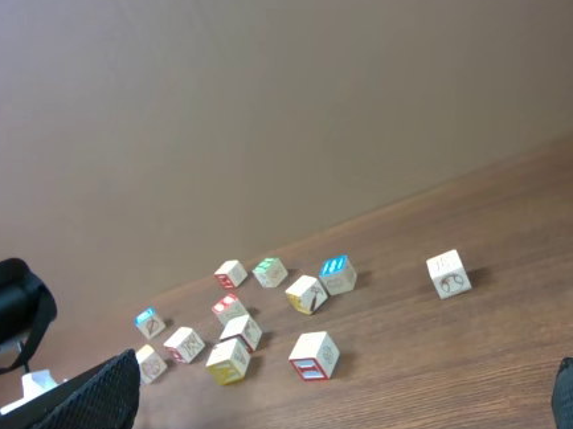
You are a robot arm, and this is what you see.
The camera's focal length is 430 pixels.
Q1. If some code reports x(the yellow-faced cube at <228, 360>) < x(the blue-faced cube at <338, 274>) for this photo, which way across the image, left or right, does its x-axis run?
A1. right

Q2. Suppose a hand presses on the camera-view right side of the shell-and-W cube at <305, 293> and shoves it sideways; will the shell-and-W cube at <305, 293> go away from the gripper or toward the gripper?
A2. away from the gripper

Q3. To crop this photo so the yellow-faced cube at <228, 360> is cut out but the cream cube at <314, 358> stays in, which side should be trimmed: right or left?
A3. left

